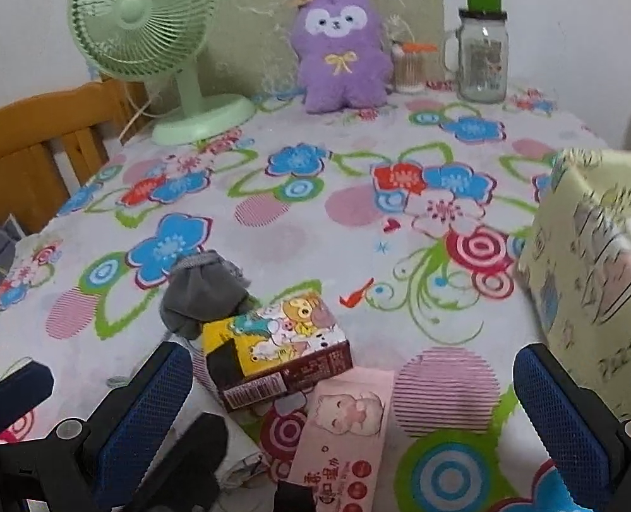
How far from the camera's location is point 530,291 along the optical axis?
23.3 cm

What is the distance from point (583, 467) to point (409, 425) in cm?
12.7

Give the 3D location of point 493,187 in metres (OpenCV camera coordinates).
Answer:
(0.165, -0.063, 0.332)

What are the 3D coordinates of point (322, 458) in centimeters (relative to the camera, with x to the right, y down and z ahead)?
(0.1, 9.5, 16.7)

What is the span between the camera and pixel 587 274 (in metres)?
0.139

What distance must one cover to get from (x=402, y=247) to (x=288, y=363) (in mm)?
139

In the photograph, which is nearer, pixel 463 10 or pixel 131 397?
pixel 131 397

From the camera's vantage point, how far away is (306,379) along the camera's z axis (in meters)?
0.199

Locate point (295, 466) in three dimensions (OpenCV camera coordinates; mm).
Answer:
(-11, 99, 165)

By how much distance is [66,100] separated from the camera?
0.635 meters

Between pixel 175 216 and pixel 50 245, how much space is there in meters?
0.167

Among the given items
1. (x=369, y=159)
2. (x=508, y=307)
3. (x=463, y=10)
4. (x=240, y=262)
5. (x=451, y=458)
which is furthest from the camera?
(x=463, y=10)

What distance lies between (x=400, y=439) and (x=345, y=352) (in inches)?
2.13

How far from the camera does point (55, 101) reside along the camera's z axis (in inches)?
25.05

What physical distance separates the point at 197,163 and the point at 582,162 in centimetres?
42.4

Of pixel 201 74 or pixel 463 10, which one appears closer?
pixel 463 10

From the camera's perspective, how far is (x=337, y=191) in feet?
1.187

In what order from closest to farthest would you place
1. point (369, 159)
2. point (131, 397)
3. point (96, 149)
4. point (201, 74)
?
point (131, 397) → point (369, 159) → point (201, 74) → point (96, 149)

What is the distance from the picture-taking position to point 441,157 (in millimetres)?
389

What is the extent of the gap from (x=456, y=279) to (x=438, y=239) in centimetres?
4.6

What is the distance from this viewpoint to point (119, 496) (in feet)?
0.221

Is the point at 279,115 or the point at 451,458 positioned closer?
the point at 451,458

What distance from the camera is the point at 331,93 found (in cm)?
51.7
